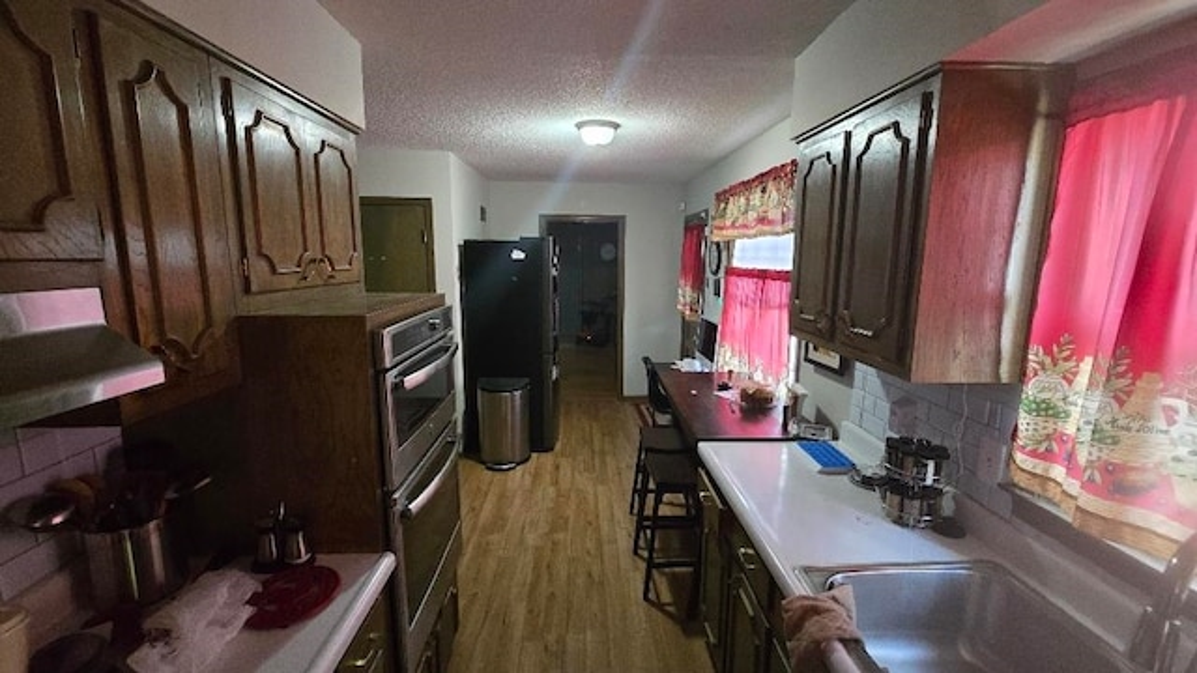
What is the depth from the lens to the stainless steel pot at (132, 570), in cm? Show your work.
Edge pixels: (88, 577), (181, 559)
Physical size parallel to the image plane ≈ 20.9 cm
Apparent size = √((181 − 88)² + (577 − 559)²) = 95 px
Focal length ≈ 510 px
Depth = focal length × physical size / apparent size = 510 × 20.9 / 95 = 112.2 cm
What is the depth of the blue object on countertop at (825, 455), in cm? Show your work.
Edge pixels: (796, 442), (855, 469)
Physical size parallel to the image plane ≈ 24.8 cm
Apparent size = √((855 − 796)² + (469 − 442)²) = 65 px
Depth = focal length × physical size / apparent size = 510 × 24.8 / 65 = 194.6 cm
